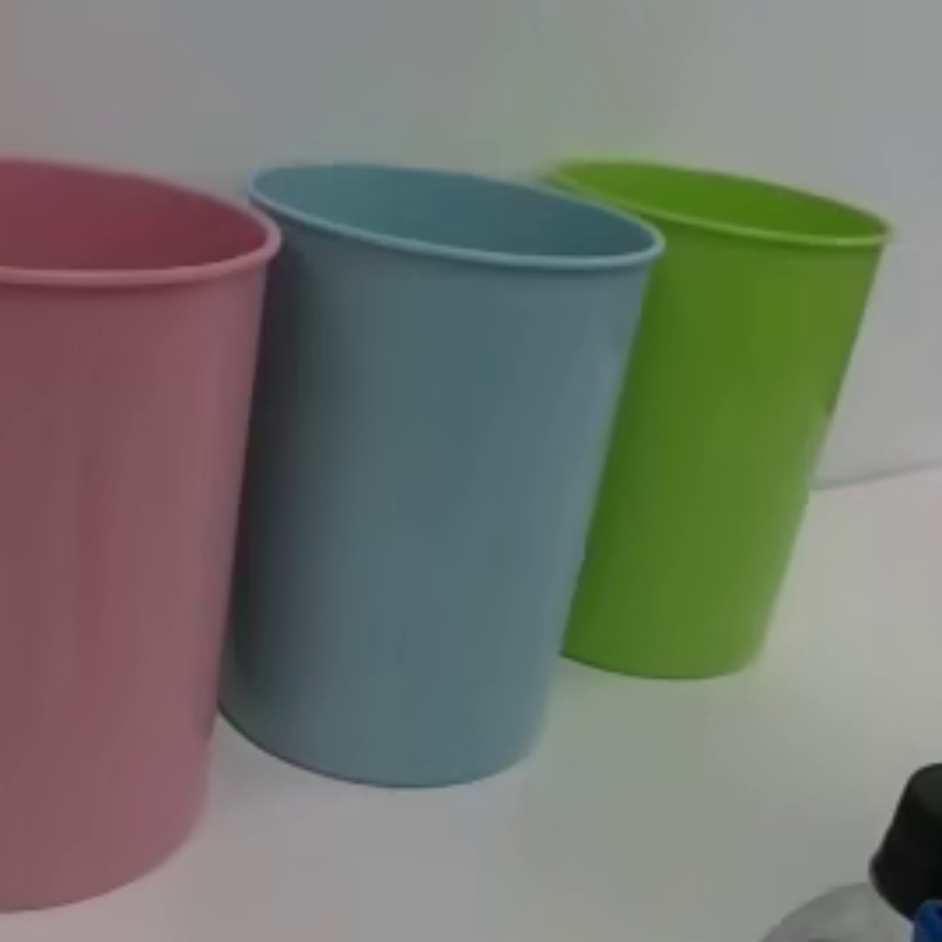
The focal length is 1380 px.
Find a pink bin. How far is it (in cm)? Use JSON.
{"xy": [5, 471], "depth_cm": 39.8}
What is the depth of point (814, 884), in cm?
54.6
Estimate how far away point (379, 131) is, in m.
0.615
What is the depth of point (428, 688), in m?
0.550
